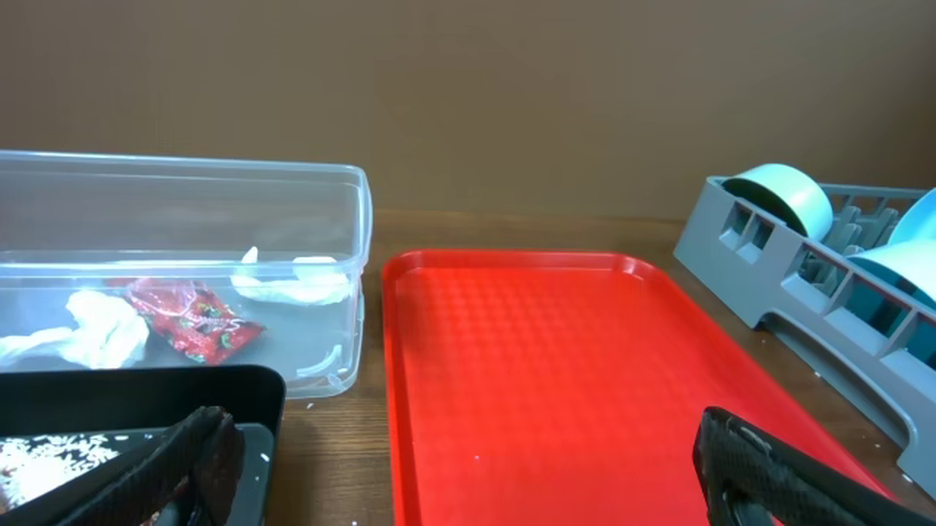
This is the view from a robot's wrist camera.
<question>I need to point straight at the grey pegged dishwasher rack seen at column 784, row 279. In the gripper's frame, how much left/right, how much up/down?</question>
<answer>11.3 inches right and 5.1 inches down.</answer>
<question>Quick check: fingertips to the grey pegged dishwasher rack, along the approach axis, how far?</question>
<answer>12.2 inches.</answer>
